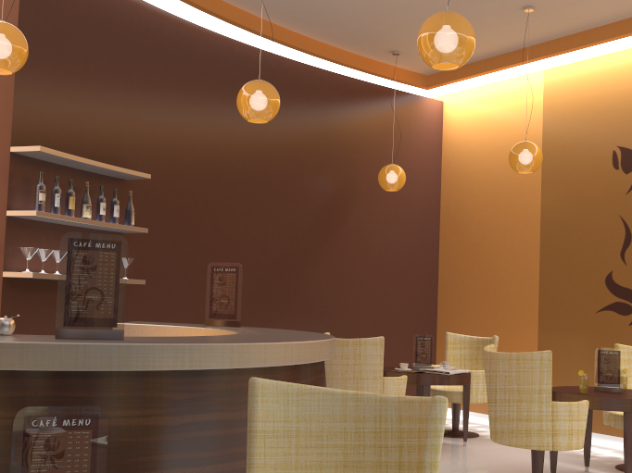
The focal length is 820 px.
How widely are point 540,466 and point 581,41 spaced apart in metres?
4.30

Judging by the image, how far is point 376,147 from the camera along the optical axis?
9381 millimetres

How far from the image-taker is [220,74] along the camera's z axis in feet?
25.8

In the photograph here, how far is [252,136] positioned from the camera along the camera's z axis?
8183mm

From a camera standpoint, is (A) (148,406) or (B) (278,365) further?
(B) (278,365)

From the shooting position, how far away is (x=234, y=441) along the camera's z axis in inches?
131

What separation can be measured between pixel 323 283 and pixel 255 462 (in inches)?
242

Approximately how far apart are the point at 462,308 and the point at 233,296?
4815 mm

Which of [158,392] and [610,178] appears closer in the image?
[158,392]

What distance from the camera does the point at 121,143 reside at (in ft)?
22.5

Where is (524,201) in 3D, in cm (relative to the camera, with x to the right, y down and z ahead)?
(227, -38, 893)

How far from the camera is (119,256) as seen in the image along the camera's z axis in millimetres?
3271

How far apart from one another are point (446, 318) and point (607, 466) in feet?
10.7

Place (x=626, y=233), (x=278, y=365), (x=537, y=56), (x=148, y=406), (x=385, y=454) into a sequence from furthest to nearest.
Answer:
(x=537, y=56) → (x=626, y=233) → (x=278, y=365) → (x=148, y=406) → (x=385, y=454)

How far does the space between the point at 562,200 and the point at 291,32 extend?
328cm

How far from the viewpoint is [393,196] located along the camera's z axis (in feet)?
31.2

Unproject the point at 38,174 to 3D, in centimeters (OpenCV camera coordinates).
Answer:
(-201, -45, 602)

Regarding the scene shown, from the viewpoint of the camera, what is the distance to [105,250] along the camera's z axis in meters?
3.25

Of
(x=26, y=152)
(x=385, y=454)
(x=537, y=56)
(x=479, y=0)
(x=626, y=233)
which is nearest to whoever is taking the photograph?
(x=385, y=454)

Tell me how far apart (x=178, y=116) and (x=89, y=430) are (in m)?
5.78

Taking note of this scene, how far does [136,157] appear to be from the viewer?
7002 millimetres

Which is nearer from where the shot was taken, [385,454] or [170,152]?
[385,454]

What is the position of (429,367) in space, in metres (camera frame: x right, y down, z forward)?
(1.07, 1.25, 7.72)
